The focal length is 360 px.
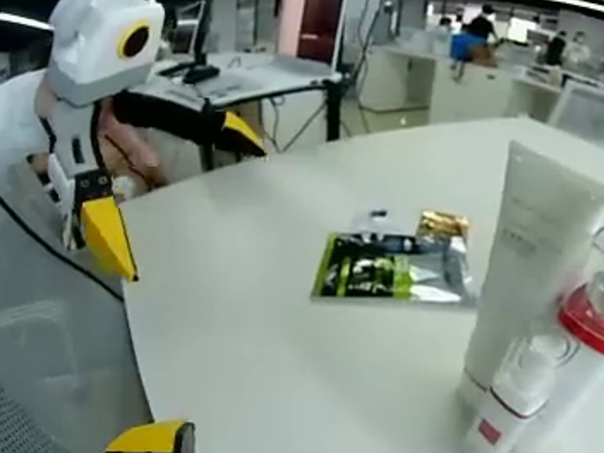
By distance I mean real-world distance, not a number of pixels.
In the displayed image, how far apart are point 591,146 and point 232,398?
108.5 cm

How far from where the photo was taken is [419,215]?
1.514 feet

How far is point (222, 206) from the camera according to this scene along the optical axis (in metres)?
0.520

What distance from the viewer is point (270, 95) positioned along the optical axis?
2.146 feet

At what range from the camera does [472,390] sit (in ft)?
0.692

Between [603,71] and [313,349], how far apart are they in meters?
5.375

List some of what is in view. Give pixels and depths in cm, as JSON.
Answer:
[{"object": "tall tube", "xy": [534, 258], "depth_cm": 14.9}, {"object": "pump bottle", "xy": [603, 318], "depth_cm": 11.7}, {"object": "small bottle", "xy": [517, 386], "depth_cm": 13.3}]

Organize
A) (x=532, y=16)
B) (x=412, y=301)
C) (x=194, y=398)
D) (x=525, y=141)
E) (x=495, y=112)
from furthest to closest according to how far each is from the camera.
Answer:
(x=532, y=16)
(x=495, y=112)
(x=525, y=141)
(x=412, y=301)
(x=194, y=398)

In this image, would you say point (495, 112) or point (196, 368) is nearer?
point (196, 368)

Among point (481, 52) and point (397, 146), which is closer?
point (397, 146)

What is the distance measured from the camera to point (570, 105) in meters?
1.343

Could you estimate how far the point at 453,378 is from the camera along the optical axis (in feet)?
0.805

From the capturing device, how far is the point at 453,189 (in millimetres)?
527

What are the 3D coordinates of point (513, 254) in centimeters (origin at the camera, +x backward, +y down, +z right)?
(-15.9, 1.3, 10.5)

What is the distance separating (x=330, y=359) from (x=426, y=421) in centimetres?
9.2

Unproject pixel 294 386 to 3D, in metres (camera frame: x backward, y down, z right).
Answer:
(-0.259, 0.120, -0.011)

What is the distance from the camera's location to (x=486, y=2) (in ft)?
13.563

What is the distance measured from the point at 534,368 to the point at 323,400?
0.533 ft
